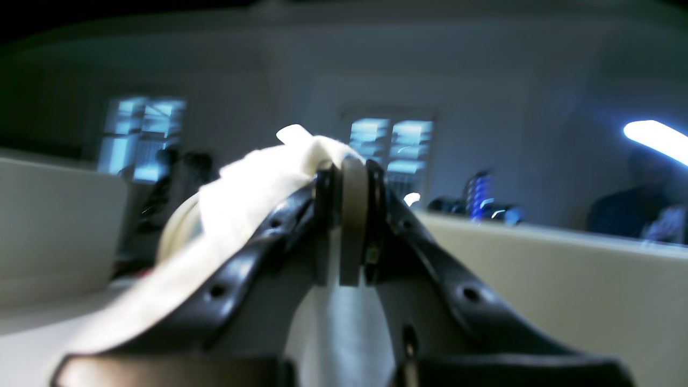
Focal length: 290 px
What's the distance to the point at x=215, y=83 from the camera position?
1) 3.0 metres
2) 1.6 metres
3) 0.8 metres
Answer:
1
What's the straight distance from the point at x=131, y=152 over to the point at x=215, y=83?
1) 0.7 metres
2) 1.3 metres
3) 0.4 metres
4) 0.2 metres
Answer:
2
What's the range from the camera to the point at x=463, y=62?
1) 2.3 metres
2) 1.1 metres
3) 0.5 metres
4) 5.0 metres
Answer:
1
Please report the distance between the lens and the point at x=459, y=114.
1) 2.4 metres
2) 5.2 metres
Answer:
1
